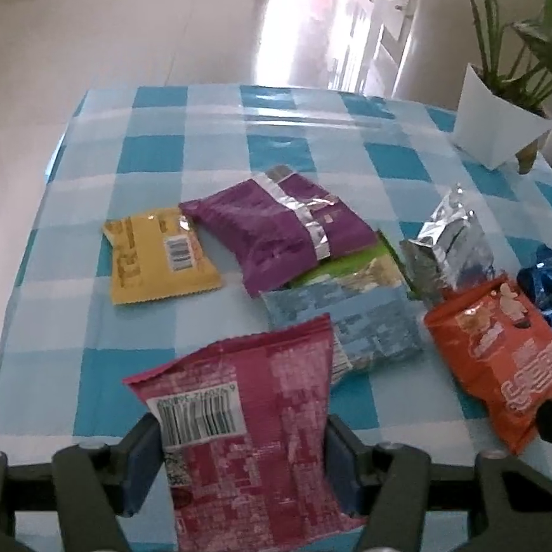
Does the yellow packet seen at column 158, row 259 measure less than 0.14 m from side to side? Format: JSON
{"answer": true}
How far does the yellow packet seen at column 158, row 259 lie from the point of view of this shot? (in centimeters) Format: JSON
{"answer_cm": 29.4}
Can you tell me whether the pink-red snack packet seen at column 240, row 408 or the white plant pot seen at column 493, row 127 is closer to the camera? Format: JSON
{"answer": "pink-red snack packet"}
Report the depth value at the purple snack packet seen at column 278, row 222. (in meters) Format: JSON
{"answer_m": 0.287}
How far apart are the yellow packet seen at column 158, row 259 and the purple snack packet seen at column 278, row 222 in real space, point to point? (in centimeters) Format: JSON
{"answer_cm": 7.9}
